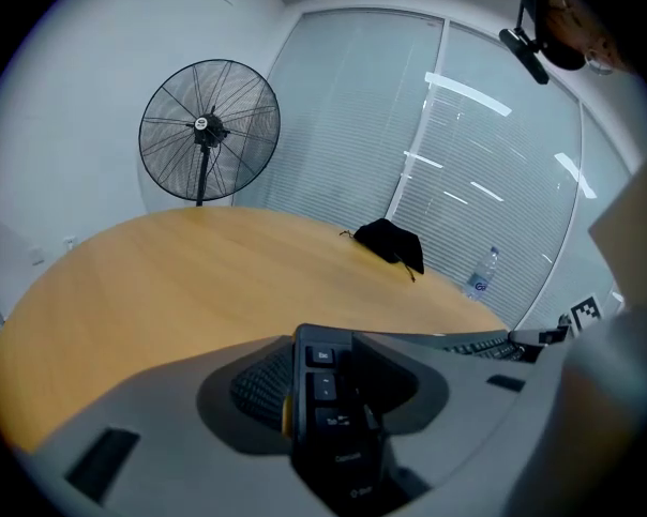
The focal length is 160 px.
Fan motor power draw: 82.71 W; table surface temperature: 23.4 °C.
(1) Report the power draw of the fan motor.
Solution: 82.71 W
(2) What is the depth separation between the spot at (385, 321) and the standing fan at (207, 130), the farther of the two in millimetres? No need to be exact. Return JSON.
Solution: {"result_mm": 352}
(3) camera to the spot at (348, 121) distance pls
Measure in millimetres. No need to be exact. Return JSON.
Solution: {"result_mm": 677}
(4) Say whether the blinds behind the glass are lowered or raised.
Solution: The blinds are lowered.
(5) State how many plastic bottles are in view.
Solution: There is one plastic bottle.
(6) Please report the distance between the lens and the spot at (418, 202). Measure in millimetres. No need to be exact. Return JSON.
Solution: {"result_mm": 687}
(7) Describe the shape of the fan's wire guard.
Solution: Round
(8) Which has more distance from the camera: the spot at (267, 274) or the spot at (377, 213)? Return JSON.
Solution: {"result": "spot at (377, 213)"}
